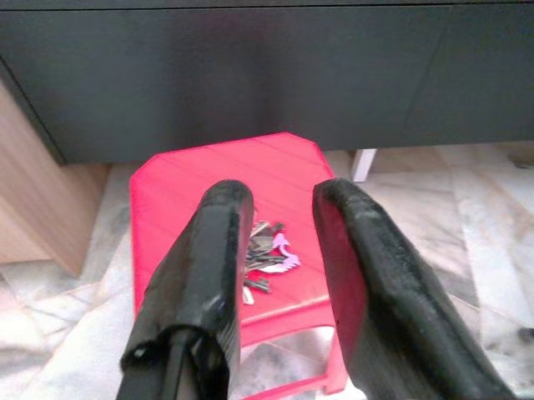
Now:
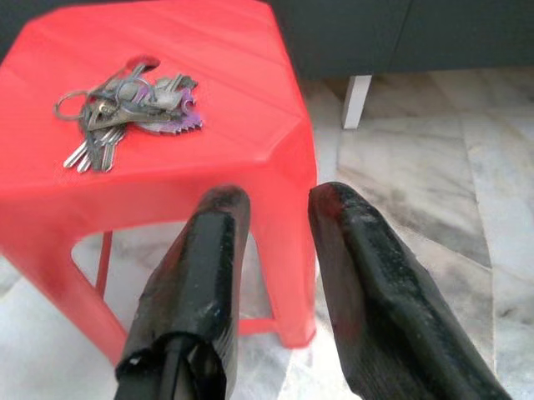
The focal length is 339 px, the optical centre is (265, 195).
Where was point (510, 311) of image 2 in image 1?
[494, 344]
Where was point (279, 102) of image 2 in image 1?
hidden
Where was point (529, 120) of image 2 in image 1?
[507, 177]
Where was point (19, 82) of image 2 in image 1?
[161, 191]
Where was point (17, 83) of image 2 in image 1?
[160, 192]
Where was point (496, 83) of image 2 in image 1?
[479, 143]
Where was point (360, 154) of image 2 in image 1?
hidden
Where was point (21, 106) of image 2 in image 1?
[169, 211]
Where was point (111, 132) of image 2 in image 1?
hidden
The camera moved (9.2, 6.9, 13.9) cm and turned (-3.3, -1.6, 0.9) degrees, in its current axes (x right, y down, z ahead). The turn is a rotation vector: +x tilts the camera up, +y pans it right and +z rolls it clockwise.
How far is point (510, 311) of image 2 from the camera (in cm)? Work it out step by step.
In image 1: (494, 344)
Lens distortion: small
Without the rotation = (494, 344) rotated by (3.3, 1.6, -0.9) degrees = (505, 320)
Disparity in y = 320 - 311 = 9 px, too small to triangulate
Depth ≈ 60.6 cm
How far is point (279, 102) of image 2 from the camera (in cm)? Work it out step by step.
In image 1: hidden, so can't triangulate
Depth ≈ 26.8 cm
